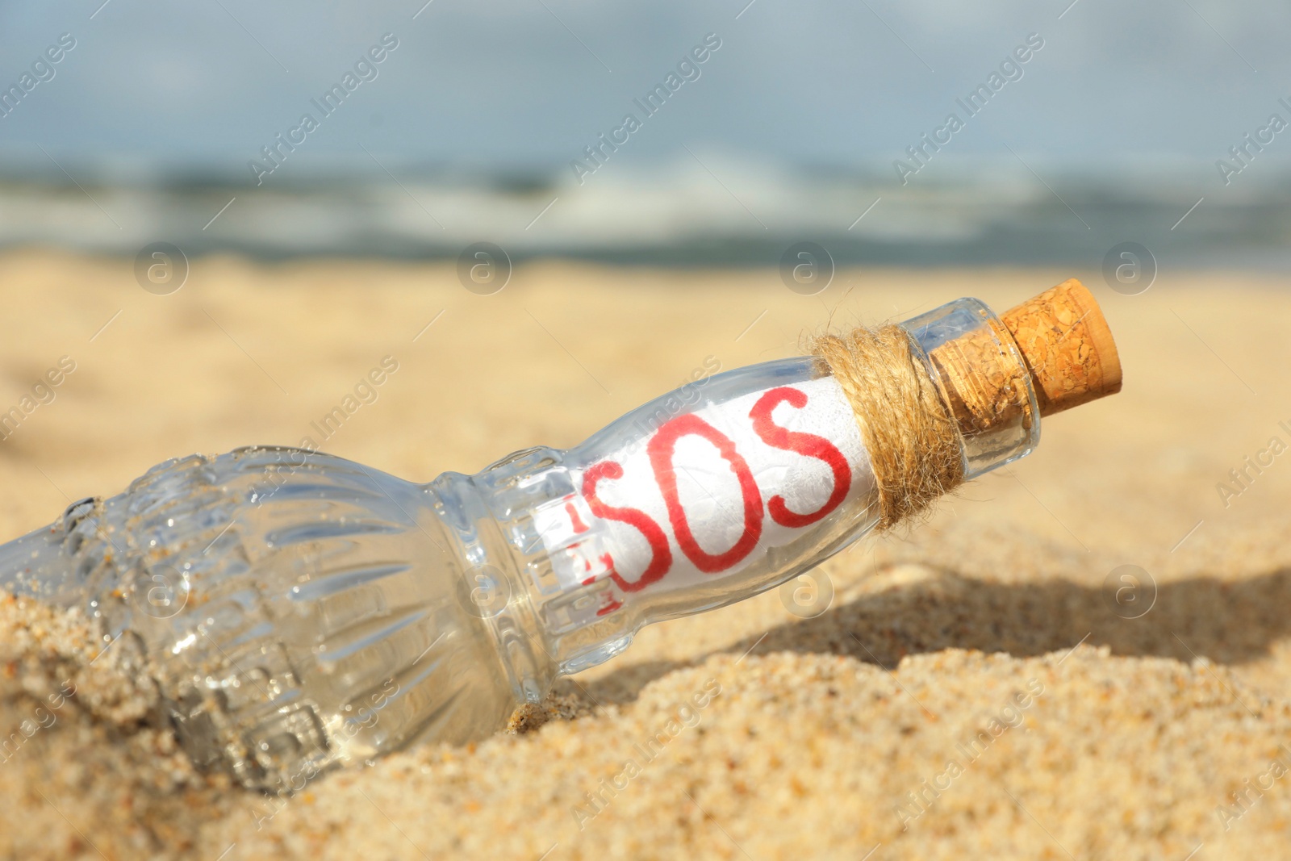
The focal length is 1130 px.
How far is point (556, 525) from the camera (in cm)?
23.6
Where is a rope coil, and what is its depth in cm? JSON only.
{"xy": [896, 419], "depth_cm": 23.0}
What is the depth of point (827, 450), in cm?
23.1
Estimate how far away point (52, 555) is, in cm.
23.1
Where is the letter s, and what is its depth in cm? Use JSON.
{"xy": [804, 449], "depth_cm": 23.1}
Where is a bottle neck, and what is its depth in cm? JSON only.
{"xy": [712, 496], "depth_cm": 22.8}
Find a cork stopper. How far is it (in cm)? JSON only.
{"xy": [1065, 346], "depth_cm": 24.1}
